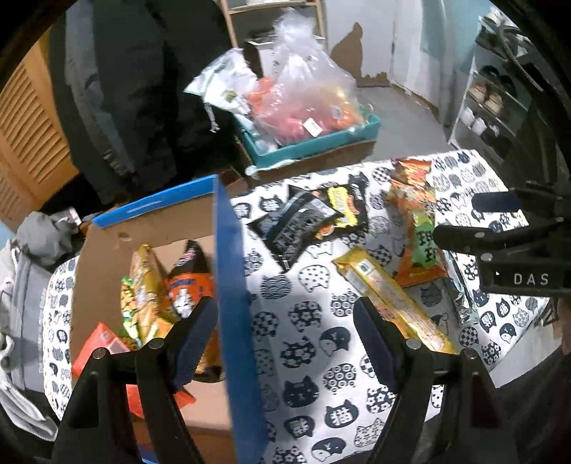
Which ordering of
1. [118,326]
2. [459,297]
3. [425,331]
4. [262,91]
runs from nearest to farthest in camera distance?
[425,331], [459,297], [118,326], [262,91]

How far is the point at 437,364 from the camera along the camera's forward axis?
0.190 feet

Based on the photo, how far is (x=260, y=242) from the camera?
30.3 cm

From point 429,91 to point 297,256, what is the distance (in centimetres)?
179.3

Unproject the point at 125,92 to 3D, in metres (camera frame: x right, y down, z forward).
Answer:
(-0.325, -0.304, 0.280)

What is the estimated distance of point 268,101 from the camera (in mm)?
358

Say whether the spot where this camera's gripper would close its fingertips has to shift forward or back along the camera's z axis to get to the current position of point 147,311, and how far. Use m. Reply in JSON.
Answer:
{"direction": "forward", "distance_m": 0.044}

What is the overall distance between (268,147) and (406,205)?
363 mm

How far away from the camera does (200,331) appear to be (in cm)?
8.8

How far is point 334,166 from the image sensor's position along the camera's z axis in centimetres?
55.7

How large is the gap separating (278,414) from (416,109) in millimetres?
1819

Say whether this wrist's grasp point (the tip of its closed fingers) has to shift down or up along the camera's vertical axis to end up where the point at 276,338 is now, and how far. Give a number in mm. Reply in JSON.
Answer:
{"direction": "down", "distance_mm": 78}

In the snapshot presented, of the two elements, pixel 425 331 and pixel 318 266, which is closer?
pixel 425 331

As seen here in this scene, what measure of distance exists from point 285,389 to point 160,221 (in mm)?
272

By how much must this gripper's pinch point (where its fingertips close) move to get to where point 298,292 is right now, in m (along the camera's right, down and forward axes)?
(0.019, 0.030, 0.139)

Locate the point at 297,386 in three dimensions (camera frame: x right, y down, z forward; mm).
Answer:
(15, 163, 205)

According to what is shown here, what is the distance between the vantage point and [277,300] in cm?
26.1

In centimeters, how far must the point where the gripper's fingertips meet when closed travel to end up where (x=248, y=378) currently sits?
11.8

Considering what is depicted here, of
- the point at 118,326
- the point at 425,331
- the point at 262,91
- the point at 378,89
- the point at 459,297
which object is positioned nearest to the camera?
the point at 425,331

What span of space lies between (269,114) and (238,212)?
198 millimetres

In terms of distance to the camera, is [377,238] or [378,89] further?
[378,89]

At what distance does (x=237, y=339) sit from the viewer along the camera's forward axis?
0.606ft

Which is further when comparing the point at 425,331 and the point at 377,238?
the point at 377,238

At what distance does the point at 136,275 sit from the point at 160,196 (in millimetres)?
116

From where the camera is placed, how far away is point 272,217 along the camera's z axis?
279 mm

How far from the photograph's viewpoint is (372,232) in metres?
0.318

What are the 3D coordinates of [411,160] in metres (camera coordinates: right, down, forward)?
(0.215, -0.135, 0.306)
